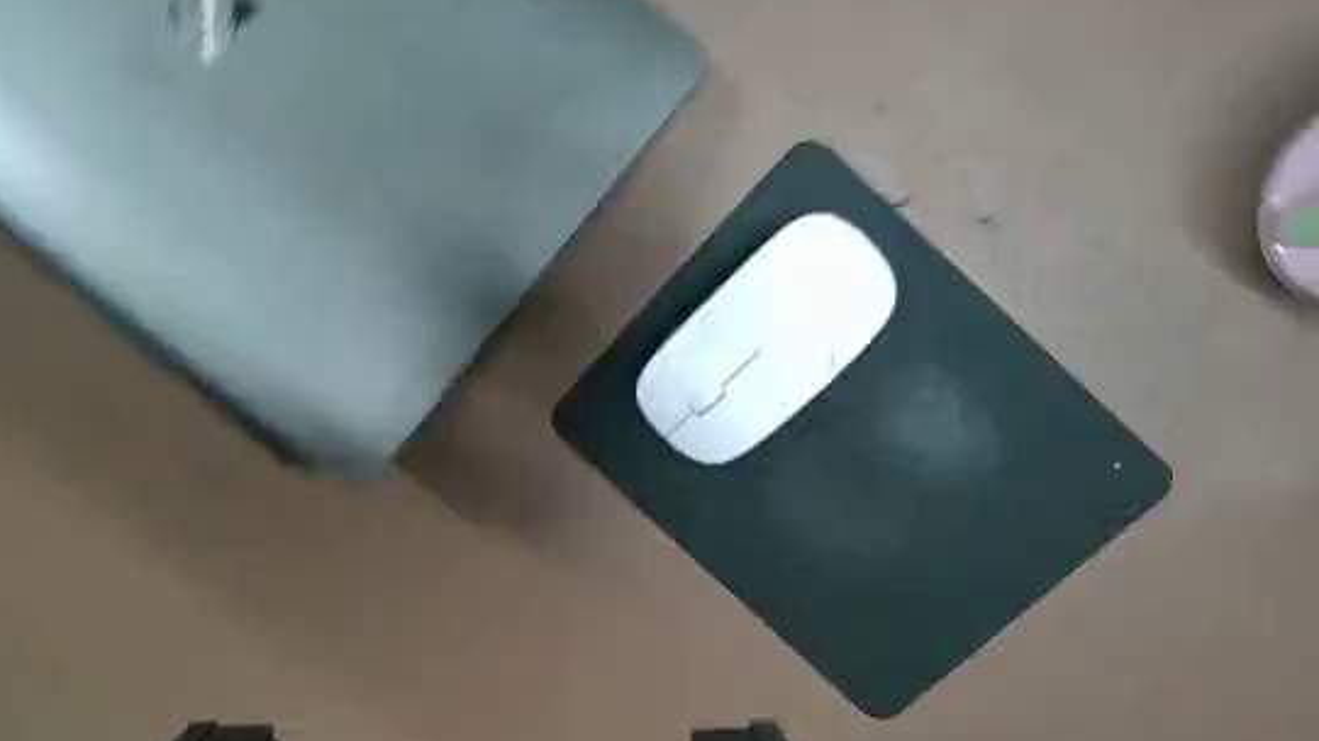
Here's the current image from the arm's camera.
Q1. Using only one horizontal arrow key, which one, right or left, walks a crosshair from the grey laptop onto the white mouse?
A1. right

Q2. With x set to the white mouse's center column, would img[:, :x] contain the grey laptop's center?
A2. yes

